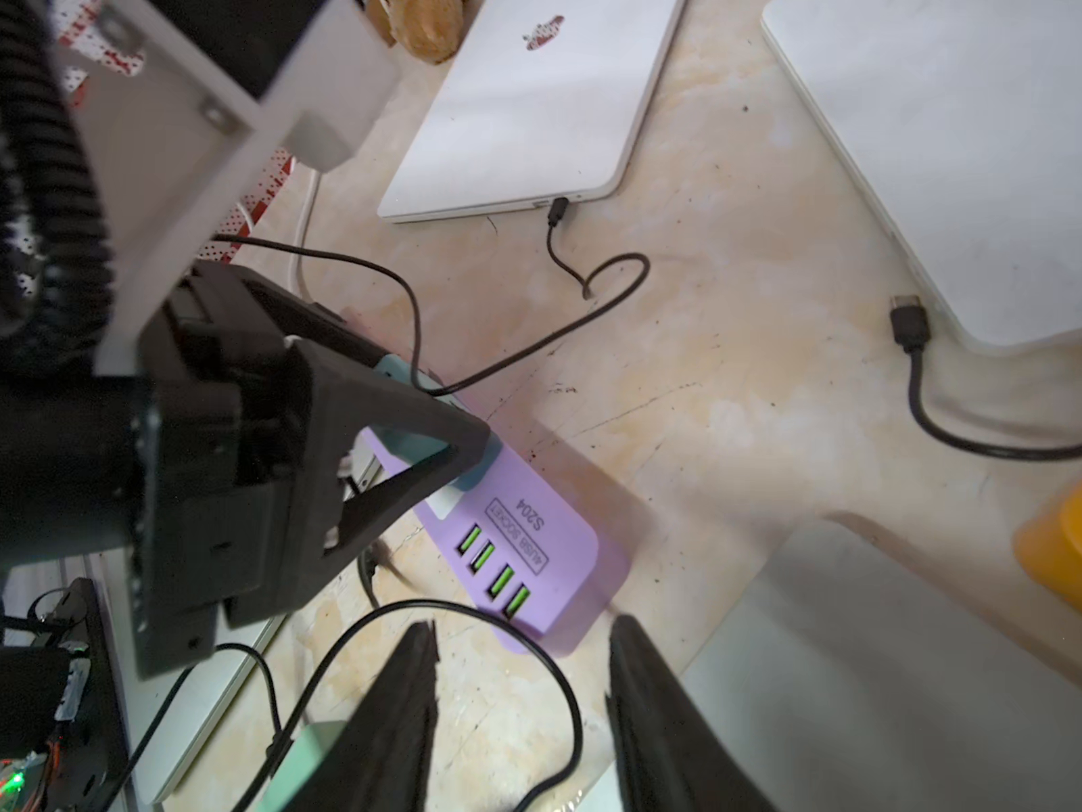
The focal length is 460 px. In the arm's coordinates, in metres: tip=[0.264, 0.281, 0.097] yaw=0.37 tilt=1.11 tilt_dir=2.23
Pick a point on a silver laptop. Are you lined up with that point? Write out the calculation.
Silver laptop: pixel (527, 133)
Where the gripper would land if lowered straight down: (643, 681)
Gap right in the picture ≈ -0.025 m
Gap up in the picture ≈ 0.297 m
Picture right, in the arm's axes = (cos(yaw), sin(yaw)) = (cos(0.37), sin(0.37)) = (0.932, 0.362)
Picture up, in the arm's axes = (-sin(yaw), cos(yaw)) = (-0.362, 0.932)
Move = gap right × picture right + gap up × picture up = -0.025 × (0.932, 0.362) + 0.297 × (-0.362, 0.932) = (-0.131, 0.268) m
Goal = tip + move = (0.264, 0.281) + (-0.131, 0.268) = (0.133, 0.549) m
Distance to move = √((-0.131)² + 0.268²) = 0.298 m
Lined up (within 0.02 m)? 0.298 ≥ 0.02, so no
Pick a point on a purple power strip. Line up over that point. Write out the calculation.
Purple power strip: pixel (573, 570)
Where the gripper would land if lowered straight down: (643, 681)
Gap right in the picture ≈ -0.009 m
Gap up in the picture ≈ 0.029 m
Picture right, in the arm's axes = (cos(yaw), sin(yaw)) = (cos(0.37), sin(0.37)) = (0.932, 0.362)
Picture up, in the arm's axes = (-sin(yaw), cos(yaw)) = (-0.362, 0.932)
Move = gap right × picture right + gap up × picture up = -0.009 × (0.932, 0.362) + 0.029 × (-0.362, 0.932) = (-0.019, 0.024) m
Goal = tip + move = (0.264, 0.281) + (-0.019, 0.024) = (0.245, 0.305) m
Distance to move = √((-0.019)² + 0.024²) = 0.031 m
Lined up to begin with (within 0.02 m)? 0.031 ≥ 0.02, so no
